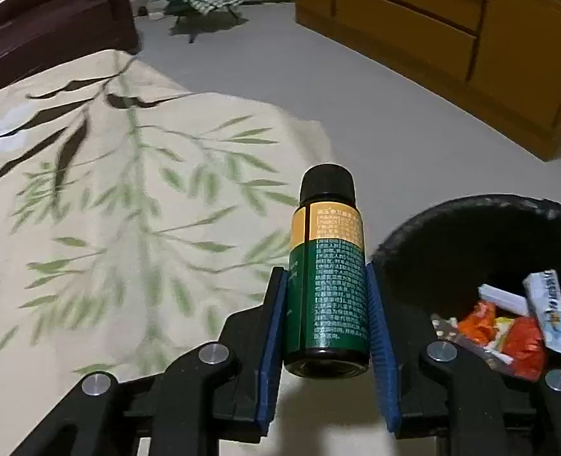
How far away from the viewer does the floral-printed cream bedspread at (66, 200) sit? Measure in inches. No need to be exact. It's roughly 9 in from the lens.
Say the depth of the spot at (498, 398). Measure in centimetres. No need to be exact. Depth: 6 cm.
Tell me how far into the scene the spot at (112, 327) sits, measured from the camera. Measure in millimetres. Looks like 164 mm.
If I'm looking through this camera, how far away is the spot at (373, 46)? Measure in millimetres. It's about 1421 mm away.
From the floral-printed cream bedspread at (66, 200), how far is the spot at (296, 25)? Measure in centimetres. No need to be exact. approx 184 cm
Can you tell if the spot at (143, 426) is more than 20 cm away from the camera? nope
